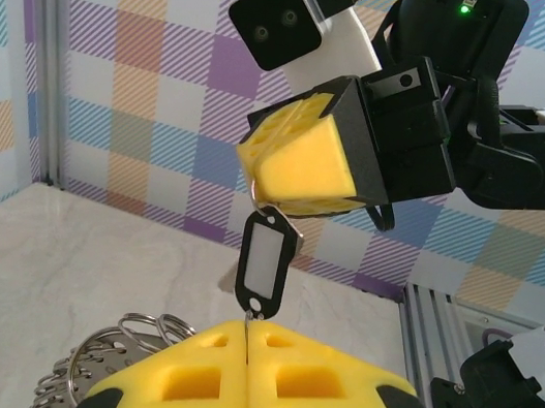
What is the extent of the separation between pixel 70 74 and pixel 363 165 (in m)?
0.719

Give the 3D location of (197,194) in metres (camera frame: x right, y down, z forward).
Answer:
(-0.147, -0.018, 0.783)

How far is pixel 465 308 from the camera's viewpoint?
0.743 meters

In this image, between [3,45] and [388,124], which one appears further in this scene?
[3,45]

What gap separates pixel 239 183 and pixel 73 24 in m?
0.406

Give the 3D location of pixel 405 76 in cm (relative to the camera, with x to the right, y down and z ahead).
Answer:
(6.5, -6.2, 20.1)

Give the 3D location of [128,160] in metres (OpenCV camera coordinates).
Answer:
(-0.283, -0.085, 0.779)

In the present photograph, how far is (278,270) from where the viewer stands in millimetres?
161

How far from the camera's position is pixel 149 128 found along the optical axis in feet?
2.430

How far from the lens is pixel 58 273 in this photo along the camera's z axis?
573 millimetres

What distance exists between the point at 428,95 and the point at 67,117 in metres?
0.746

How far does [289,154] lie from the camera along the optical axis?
15.6 centimetres

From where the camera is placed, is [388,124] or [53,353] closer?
[388,124]

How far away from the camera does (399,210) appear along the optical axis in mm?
713

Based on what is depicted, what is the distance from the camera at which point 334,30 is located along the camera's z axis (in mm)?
212

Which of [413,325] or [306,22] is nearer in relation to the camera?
[306,22]

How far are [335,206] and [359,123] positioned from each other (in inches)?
1.50

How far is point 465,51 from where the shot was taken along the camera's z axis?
247 mm

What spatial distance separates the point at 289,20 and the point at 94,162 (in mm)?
697

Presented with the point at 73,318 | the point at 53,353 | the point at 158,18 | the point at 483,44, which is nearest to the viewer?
the point at 483,44

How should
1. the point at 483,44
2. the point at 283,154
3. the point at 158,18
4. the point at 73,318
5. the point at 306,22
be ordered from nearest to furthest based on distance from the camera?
the point at 283,154 < the point at 306,22 < the point at 483,44 < the point at 73,318 < the point at 158,18

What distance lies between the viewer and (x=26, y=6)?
2.050ft

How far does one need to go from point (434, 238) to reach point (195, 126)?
463 millimetres
